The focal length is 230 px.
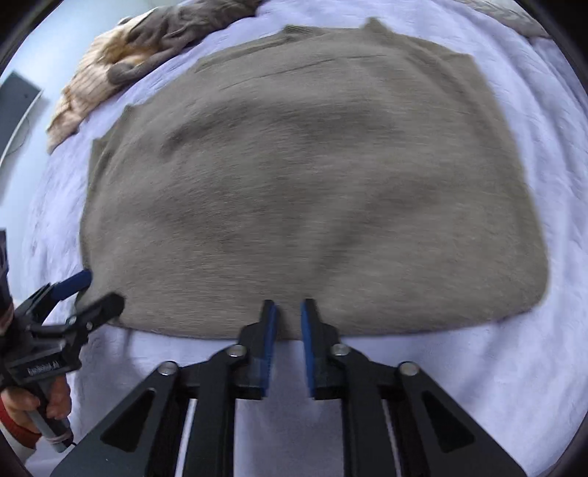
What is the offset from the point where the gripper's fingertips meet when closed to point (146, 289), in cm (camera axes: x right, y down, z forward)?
(-9.8, -1.0, 0.1)

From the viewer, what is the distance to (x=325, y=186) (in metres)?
0.112

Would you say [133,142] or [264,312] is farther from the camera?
[133,142]

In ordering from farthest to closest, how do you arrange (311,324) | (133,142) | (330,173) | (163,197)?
1. (133,142)
2. (163,197)
3. (330,173)
4. (311,324)

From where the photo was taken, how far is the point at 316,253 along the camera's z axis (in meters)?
0.110

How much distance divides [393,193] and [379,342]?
0.072 m

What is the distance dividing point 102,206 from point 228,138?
15.6 cm

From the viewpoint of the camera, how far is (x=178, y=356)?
0.121 m

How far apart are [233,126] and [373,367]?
155mm

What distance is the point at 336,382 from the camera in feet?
0.214

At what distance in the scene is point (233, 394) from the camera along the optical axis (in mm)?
62

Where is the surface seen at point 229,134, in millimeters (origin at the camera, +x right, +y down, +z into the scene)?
(-40, -76, 131)

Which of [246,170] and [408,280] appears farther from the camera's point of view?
[246,170]

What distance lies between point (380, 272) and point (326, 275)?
1.00 inches

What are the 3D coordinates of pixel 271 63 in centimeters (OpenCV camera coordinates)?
(-1.6, -16.1, 14.5)

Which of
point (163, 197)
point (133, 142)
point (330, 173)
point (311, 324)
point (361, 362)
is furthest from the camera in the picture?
point (133, 142)

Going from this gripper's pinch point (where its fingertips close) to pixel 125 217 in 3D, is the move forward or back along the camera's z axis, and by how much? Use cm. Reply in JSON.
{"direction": "forward", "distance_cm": 2.3}

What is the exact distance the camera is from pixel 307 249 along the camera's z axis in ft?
0.365

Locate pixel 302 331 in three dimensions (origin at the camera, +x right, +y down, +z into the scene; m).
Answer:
(0.006, 0.036, 0.095)

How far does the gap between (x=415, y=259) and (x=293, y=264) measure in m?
0.060

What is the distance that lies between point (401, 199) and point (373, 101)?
0.068 metres

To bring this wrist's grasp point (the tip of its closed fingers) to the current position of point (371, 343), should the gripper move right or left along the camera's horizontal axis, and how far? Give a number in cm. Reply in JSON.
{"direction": "right", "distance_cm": 3.6}

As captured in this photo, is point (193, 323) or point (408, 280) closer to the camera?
point (408, 280)

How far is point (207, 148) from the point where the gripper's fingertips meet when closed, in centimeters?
11.9

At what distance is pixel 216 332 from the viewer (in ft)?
0.371

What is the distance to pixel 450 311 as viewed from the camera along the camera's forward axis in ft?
0.276

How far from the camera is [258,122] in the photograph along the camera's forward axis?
126 millimetres
